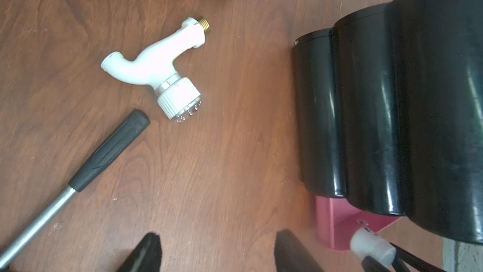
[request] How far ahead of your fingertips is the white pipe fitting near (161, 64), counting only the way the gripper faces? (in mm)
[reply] Approx. 133 millimetres.
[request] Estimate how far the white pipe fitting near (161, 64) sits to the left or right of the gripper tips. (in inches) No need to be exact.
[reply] Left 2 inches.
